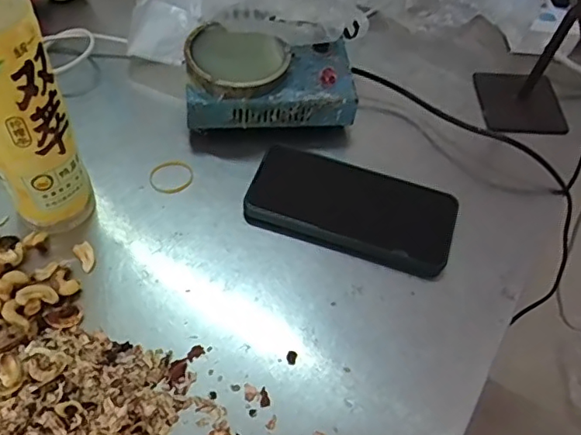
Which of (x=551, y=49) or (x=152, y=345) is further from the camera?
(x=551, y=49)

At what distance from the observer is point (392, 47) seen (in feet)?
2.077

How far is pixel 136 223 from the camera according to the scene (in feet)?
1.449

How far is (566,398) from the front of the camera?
1.196 m

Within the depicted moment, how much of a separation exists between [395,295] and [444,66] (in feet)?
0.968

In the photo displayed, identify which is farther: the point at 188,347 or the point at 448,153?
the point at 448,153

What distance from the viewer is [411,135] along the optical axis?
0.563 metres

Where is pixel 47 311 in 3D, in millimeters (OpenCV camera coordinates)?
(-174, 67, 371)

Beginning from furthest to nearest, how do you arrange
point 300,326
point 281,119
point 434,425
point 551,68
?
point 551,68 > point 281,119 > point 300,326 > point 434,425

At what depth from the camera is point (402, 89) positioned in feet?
1.817

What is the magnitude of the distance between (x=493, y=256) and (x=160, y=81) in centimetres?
36.3

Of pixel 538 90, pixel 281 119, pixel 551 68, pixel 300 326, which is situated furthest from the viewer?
pixel 551 68

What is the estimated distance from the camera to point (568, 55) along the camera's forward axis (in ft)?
2.019

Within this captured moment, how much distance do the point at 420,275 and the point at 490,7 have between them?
288 millimetres

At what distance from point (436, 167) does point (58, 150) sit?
35.7 cm

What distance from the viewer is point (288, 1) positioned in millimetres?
522

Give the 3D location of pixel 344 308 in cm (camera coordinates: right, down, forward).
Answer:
(4.1, 7.1, 41.1)

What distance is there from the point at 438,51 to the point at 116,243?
1.340 feet

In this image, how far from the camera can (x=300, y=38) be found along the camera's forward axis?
52.2 cm

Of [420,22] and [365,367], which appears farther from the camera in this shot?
[420,22]

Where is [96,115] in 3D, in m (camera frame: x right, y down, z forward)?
(-0.185, -0.094, 0.521)

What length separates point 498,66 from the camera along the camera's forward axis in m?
0.616

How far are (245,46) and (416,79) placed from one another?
208mm
